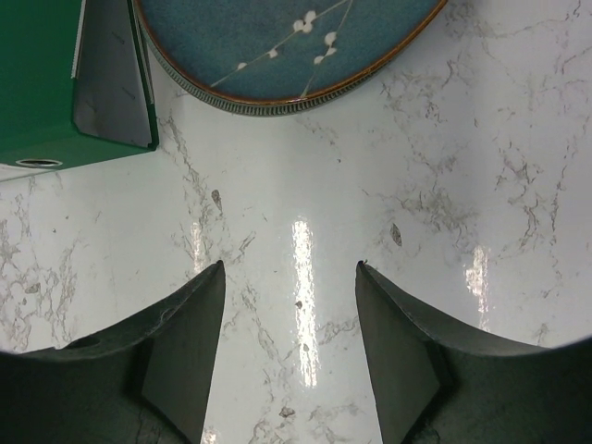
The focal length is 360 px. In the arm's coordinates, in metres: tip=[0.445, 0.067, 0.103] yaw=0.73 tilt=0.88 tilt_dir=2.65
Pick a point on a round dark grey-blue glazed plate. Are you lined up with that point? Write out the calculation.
Round dark grey-blue glazed plate: at (252, 57)
Going straight down, the gripper lands at: (343, 248)
Gap right in the image ~ -0.048 m
Gap up in the image ~ 0.116 m
Image right, in the arm's axes = (cos(yaw), sin(yaw)) = (cos(0.73), sin(0.73)) = (0.745, 0.667)
Image up, in the arm's axes = (-sin(yaw), cos(yaw)) = (-0.667, 0.745)
Move = gap right * image right + gap up * image up = -0.048 * (0.745, 0.667) + 0.116 * (-0.667, 0.745) = (-0.113, 0.054) m
Target = tip + move = (0.445, 0.067) + (-0.113, 0.054) = (0.332, 0.121) m
Length of the move = sqrt((-0.113)**2 + 0.054**2) = 0.125 m
Lined up (within 0.02 m)? 0.125 >= 0.02, so no
